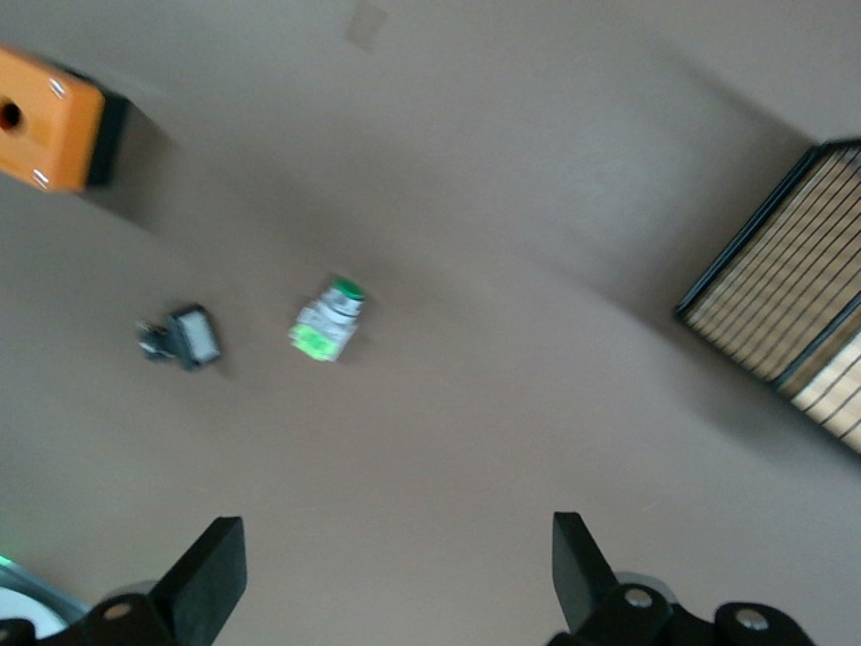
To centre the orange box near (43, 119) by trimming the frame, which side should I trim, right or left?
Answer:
Right
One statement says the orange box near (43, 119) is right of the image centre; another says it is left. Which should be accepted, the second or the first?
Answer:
The second
